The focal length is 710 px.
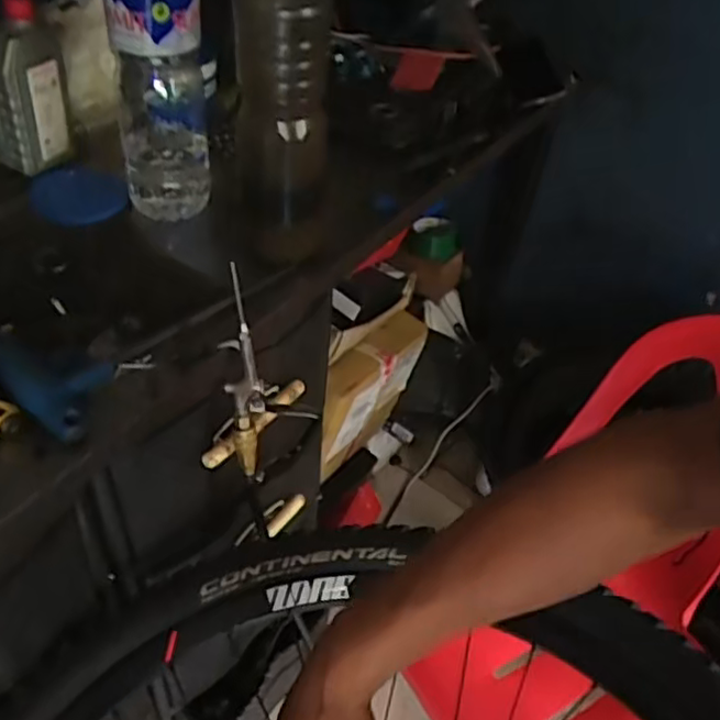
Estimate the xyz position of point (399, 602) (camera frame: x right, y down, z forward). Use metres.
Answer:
(0.025, 0.153, 0.449)

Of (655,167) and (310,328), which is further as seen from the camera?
(655,167)

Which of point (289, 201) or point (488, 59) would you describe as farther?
point (488, 59)

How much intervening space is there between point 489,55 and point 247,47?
21.19 inches

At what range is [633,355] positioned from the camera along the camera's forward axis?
3.036 ft

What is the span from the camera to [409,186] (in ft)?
2.97

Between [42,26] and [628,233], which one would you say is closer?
[42,26]

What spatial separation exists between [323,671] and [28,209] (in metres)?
0.57

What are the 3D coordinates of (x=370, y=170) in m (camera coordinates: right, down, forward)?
(0.013, -0.230, 0.869)

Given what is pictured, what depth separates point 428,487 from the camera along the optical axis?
4.994 ft

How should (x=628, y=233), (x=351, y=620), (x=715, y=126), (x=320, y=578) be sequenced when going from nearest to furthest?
1. (x=351, y=620)
2. (x=320, y=578)
3. (x=715, y=126)
4. (x=628, y=233)

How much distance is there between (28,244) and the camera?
2.422 feet

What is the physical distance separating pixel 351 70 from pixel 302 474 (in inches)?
22.37

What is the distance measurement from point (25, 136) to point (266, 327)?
1.160ft

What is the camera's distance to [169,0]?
620mm

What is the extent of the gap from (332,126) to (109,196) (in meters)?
0.26

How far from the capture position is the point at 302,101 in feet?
2.05

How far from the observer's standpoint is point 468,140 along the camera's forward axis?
0.91 metres

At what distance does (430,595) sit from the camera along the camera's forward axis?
1.441 ft

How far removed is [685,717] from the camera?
21.66 inches

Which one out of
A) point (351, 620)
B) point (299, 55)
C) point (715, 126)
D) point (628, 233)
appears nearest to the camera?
point (351, 620)

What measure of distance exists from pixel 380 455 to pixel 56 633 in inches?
37.82

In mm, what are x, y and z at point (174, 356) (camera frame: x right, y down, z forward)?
(-163, -3, 621)
